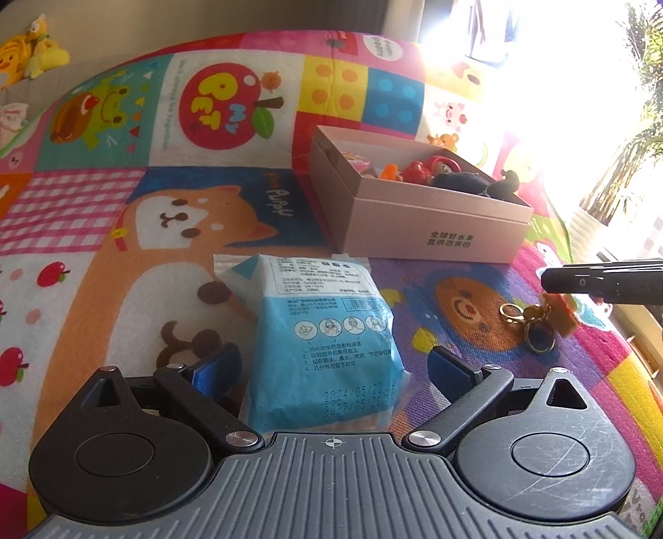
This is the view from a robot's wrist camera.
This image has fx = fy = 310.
Q: camera to the colourful mat @ [83, 232] distance pls
Use millimetres. No need to be exact.
A: The depth is 215mm.
Q: Which sits in front relative to the camera, the blue packet @ [327, 336] or the surface at [433, 456]?
A: The surface at [433, 456] is closer.
Q: Please estimate how far the surface at [165, 320] lies from the surface at [487, 229]. Use millimetres. No need to be exact.
A: It's about 271mm.
